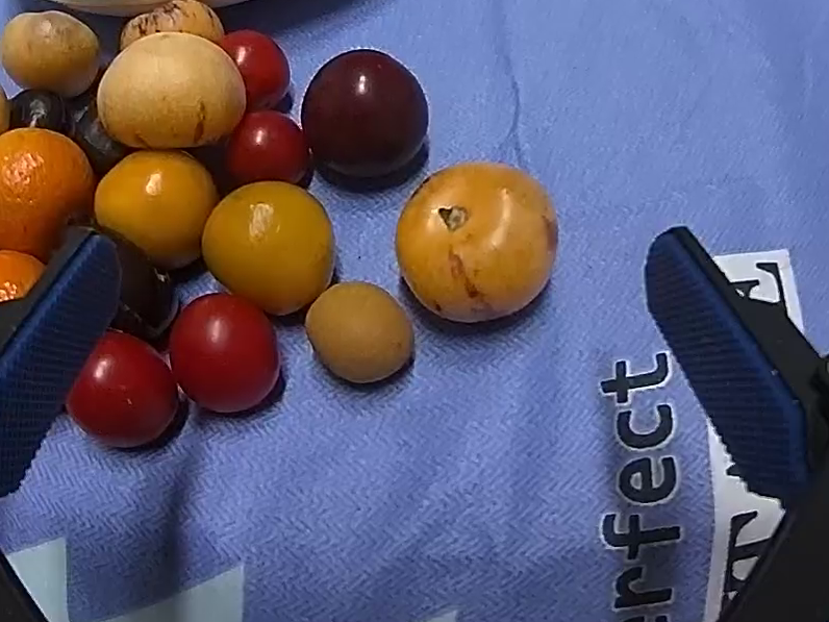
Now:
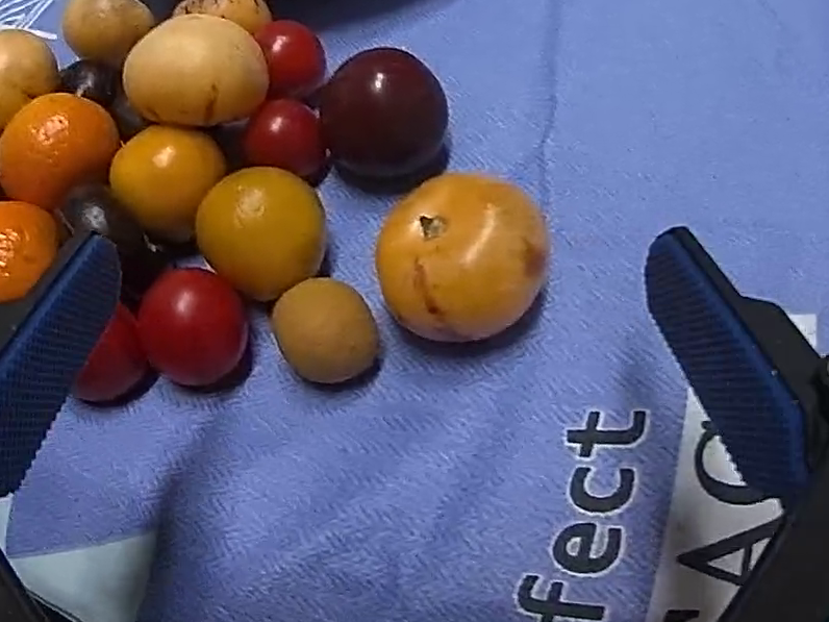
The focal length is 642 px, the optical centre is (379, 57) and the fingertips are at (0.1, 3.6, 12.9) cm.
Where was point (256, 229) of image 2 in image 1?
[274, 245]
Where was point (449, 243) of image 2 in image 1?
[477, 230]
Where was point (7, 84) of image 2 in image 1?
out of view
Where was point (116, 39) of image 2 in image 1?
[64, 64]
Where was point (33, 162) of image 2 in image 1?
[12, 206]
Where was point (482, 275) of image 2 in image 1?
[513, 256]
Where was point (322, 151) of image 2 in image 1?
[306, 159]
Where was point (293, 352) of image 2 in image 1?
[336, 359]
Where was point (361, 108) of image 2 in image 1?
[349, 112]
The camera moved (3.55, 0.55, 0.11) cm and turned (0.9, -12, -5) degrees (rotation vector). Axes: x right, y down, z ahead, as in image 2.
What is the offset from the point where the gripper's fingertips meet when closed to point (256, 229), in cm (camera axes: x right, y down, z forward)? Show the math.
In image 1: (274, 245)
Lens distortion: small
Corrected for the turn = (274, 245) rotated by (-0.9, 12, 5) degrees = (393, 249)
Shift in x = 393 − 256 = 137 px
Pixels from centre = 393 − 379 = 14 px
Depth = (focal length × move right − pixels from centre × move ahead) ÷ shift = (642 × 3.55 − 14 × 0.11) ÷ 137 = (2279.1 − 1.54) ÷ 137 = 2277.56 ÷ 137 = 16.6 cm
Right of the camera ≈ -3.3 cm
Down from the camera ≈ 4.6 cm
From the fingertips = (right, down, depth) − fingertips = (-3.3, 4.6, 16.6) − (0.1, 3.6, 12.9) = (-3.4, 1.0, 3.7) cm
Between the fingers? no
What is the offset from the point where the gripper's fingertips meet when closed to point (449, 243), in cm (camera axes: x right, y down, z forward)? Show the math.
In image 1: (477, 230)
Lens distortion: small
Corrected for the turn = (477, 230) rotated by (-0.9, 12, 5) degrees = (605, 265)
Shift in x = 605 − 449 = 156 px
Pixels from centre = 605 − 379 = 226 px
Depth = (focal length × move right − pixels from centre × move ahead) ÷ shift = (642 × 3.55 − 226 × 0.11) ÷ 156 = (2279.1 − 24.86) ÷ 156 = 2254.24 ÷ 156 = 14.5 cm
Right of the camera ≈ 1.6 cm
Down from the camera ≈ 4.4 cm
From the fingertips = (right, down, depth) − fingertips = (1.6, 4.4, 14.5) − (0.1, 3.6, 12.9) = (1.5, 0.8, 1.6) cm
Between the fingers? maybe
